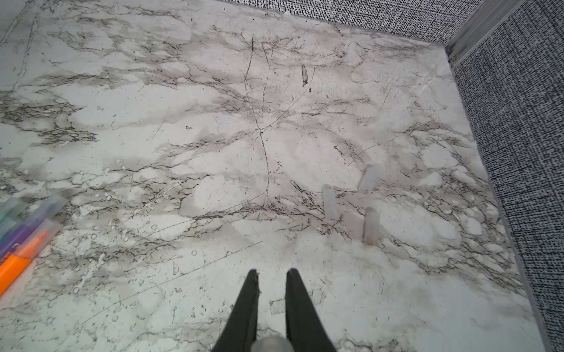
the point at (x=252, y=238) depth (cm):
22.7
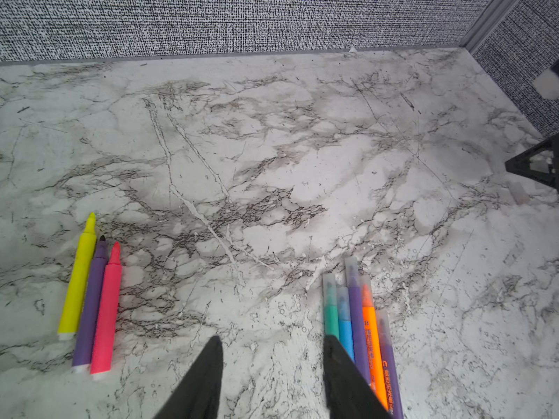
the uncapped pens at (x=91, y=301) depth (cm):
22.1
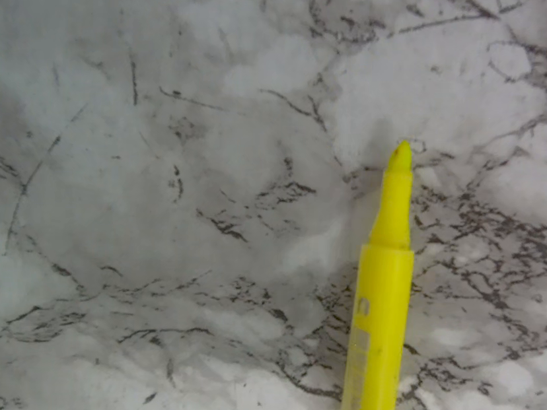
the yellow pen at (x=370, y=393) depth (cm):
10.9
